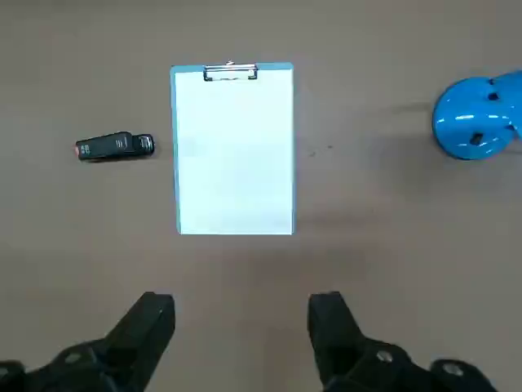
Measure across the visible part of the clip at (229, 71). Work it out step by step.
Real size ≈ 9.6 cm
Edge pixels: (203, 72), (257, 70)
Size in the image = √((257 − 203)² + (72 − 70)²) = 54 px
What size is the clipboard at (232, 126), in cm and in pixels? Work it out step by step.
Real size ≈ 30.9 cm
Edge pixels: (231, 63), (235, 234)
Size in the image = √((235 − 231)² + (234 − 63)²) = 171 px
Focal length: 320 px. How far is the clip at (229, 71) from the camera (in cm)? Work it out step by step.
Depth = focal length × real size / size in the image = 320 × 9.6 / 54 = 56.9 cm
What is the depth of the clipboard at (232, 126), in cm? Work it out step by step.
Depth = focal length × real size / size in the image = 320 × 30.9 / 171 = 57.8 cm
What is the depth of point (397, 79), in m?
0.54
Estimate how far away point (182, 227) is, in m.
0.60
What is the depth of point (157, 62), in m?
0.57
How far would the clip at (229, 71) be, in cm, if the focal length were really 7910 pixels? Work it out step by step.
Depth = focal length × real size / size in the image = 7910 × 9.6 / 54 = 1406.2 cm
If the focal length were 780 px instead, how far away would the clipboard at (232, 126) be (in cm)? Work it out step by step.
Depth = focal length × real size / size in the image = 780 × 30.9 / 171 = 140.9 cm
